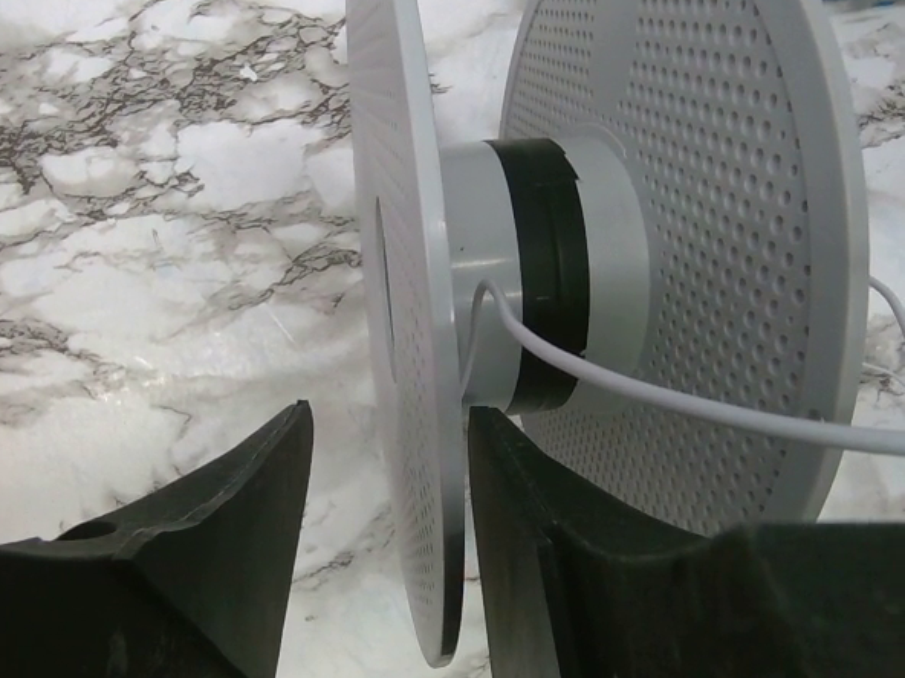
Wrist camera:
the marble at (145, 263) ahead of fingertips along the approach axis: 0.118 m
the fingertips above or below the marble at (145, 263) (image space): Below
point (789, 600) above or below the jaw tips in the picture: Below
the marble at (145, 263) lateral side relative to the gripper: Left
